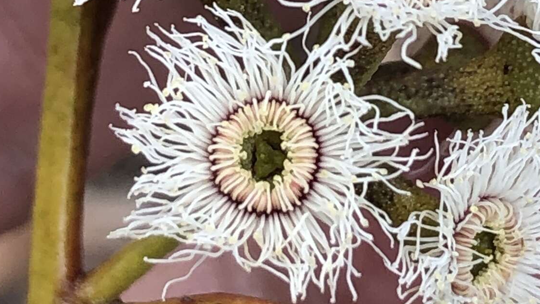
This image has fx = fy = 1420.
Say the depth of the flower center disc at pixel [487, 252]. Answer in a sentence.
Its depth is about 76 mm.
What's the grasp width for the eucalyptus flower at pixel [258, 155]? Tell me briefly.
Approximately 15 mm.
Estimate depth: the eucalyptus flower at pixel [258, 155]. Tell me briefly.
Looks like 73 mm.
